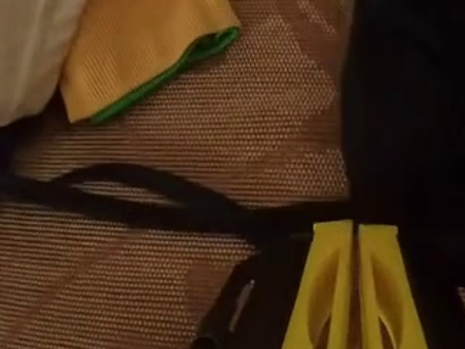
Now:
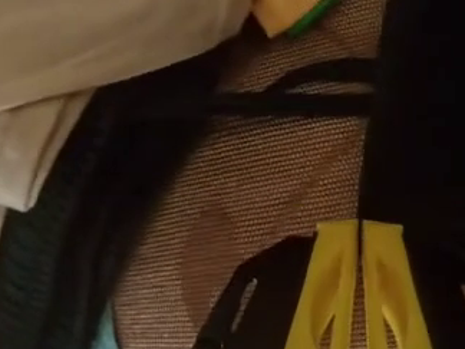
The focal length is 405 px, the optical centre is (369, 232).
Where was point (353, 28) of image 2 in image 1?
[155, 129]
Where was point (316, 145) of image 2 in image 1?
[82, 242]
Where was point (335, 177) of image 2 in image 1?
[91, 279]
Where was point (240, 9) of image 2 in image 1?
[40, 92]
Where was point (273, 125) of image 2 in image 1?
[52, 212]
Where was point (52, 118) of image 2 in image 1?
out of view
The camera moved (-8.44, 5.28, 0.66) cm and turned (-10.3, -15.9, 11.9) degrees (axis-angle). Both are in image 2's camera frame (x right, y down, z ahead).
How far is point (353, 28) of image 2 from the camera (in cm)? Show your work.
In image 1: (155, 129)
Lens distortion: too large to triangulate
Depth by eye ~ 26.2 cm
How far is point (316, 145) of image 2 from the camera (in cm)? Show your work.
In image 1: (82, 242)
Lens distortion: too large to triangulate
Depth by eye ~ 26.5 cm
